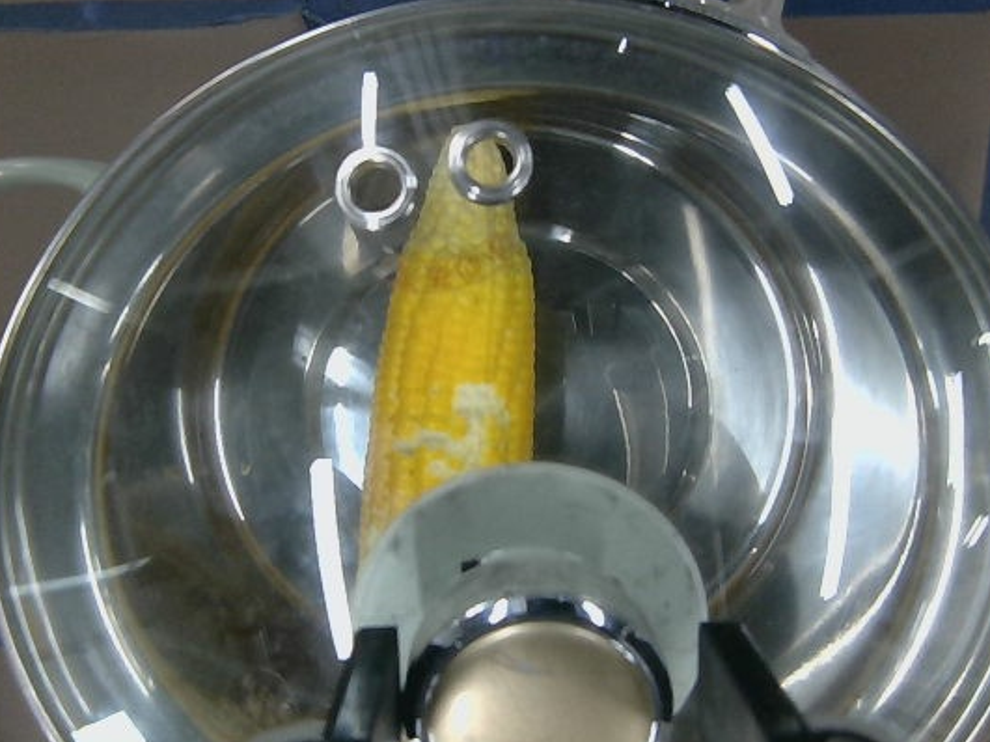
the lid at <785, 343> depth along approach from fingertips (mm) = 111
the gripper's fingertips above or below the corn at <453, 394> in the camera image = below
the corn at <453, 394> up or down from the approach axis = up
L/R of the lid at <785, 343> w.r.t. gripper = right
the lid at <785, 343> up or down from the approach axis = up
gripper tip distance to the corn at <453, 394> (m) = 0.091
